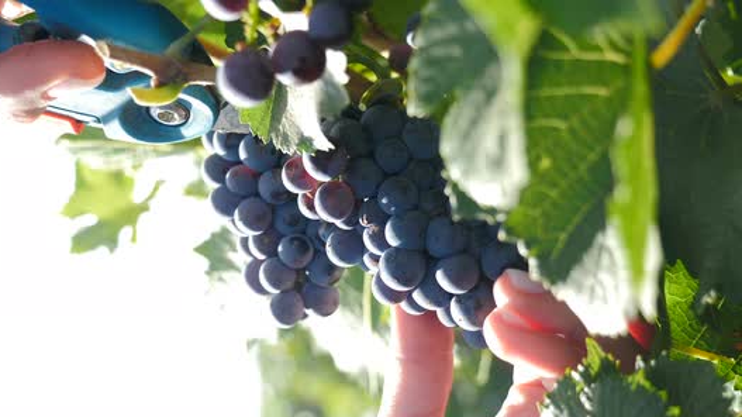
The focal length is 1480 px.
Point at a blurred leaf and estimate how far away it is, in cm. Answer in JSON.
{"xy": [104, 207], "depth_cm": 66.4}
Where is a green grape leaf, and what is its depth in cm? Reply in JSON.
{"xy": [582, 179], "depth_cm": 36.0}
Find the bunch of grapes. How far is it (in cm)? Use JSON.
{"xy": [356, 220], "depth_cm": 52.3}
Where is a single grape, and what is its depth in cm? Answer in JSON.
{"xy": [245, 78], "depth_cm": 42.2}
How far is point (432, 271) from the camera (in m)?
0.514
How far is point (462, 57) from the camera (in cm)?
35.5
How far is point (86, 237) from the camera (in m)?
0.663
